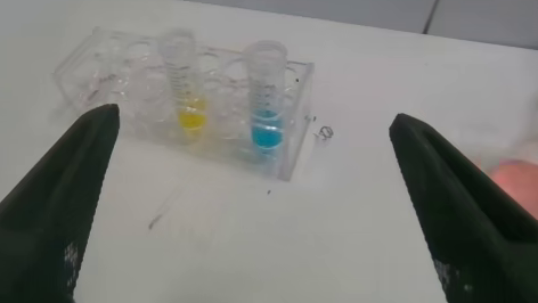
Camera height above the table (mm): 295
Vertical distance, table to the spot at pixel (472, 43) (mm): 0
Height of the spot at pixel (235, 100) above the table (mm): 52
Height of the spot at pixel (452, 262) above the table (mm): 204
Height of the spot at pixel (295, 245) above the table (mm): 0
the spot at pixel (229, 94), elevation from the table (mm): 59
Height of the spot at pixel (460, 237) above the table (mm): 212
